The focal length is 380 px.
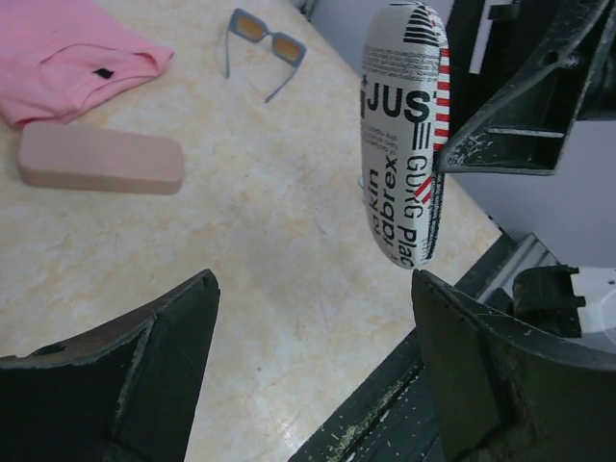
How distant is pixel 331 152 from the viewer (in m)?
0.631

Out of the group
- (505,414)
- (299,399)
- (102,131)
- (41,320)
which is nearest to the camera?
(505,414)

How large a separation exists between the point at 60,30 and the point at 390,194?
51.9 cm

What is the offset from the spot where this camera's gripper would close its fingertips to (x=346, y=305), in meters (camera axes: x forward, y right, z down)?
(0.335, 0.042, 0.076)

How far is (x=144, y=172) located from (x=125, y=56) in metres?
0.207

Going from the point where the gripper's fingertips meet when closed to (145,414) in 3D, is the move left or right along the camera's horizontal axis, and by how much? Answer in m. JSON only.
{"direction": "left", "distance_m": 0.040}

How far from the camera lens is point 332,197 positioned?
0.576 meters

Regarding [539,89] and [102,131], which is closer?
[539,89]

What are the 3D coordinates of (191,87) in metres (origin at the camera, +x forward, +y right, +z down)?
(0.572, -0.186, -0.221)

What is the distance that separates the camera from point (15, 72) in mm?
427

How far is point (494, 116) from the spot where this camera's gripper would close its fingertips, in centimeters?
14.0

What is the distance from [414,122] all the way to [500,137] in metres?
0.060

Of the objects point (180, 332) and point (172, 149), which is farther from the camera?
point (172, 149)

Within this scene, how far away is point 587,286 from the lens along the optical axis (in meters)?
0.427

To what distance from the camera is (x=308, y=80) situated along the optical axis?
2.352 ft

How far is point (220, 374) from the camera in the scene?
0.377 meters

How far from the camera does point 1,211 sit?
36.9 centimetres

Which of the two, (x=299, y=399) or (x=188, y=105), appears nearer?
(x=299, y=399)

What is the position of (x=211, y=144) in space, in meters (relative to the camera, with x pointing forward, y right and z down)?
(0.528, -0.143, -0.122)

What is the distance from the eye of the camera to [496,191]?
77.4cm

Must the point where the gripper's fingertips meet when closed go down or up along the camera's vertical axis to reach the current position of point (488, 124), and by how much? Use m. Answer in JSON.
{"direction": "up", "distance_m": 0.078}

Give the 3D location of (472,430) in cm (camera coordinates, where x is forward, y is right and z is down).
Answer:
(9.2, 3.9, 4.9)

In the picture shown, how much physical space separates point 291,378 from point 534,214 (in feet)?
1.985

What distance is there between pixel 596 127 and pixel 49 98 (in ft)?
2.626

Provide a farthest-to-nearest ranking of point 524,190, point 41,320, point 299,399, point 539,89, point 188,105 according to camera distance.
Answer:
point 524,190 > point 188,105 > point 299,399 > point 41,320 > point 539,89

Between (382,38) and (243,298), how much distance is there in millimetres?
318

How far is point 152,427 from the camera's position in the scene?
9.1 cm
